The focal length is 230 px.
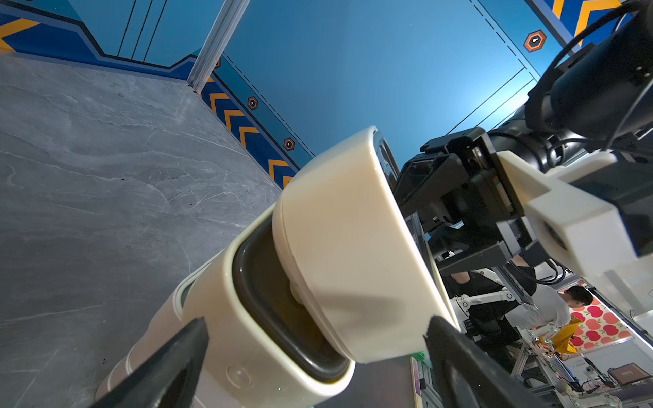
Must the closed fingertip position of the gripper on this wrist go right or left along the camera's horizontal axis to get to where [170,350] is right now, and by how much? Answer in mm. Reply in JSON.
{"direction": "left", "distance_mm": 49}

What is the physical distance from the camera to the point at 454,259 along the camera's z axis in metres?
0.195

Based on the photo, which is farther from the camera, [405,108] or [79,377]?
[405,108]

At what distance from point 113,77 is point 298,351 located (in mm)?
781

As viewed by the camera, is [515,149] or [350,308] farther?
[515,149]

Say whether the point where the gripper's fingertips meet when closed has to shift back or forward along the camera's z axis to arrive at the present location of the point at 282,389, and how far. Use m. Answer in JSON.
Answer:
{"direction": "forward", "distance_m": 0.038}

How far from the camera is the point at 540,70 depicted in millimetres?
573

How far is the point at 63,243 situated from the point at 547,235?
0.531 metres

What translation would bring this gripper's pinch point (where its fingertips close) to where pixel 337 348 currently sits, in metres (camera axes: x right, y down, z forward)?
(0.011, 0.032, 0.041)

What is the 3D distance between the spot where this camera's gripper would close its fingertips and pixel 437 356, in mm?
48

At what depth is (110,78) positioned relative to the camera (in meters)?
0.574

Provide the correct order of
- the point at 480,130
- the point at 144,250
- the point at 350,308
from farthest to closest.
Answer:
1. the point at 144,250
2. the point at 480,130
3. the point at 350,308

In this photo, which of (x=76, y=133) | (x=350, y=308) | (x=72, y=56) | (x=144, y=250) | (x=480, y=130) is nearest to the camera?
(x=350, y=308)

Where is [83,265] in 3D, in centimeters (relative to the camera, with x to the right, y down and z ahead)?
(-34.1, 8.8, 33.0)

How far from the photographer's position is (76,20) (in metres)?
0.504

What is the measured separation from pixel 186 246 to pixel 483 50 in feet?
2.746

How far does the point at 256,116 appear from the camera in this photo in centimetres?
85.3

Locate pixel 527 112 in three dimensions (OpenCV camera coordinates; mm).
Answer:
(176, -70, 193)

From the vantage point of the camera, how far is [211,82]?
87.0cm

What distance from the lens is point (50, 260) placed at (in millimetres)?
309

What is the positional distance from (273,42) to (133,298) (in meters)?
0.759

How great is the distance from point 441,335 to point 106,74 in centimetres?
82.8

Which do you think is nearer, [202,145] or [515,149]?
[515,149]

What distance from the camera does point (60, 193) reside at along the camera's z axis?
1.183 feet

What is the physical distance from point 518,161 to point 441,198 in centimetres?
6.7

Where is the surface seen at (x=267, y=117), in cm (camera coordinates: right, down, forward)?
(-19.2, -28.6, 84.1)

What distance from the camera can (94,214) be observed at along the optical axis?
1.235 feet
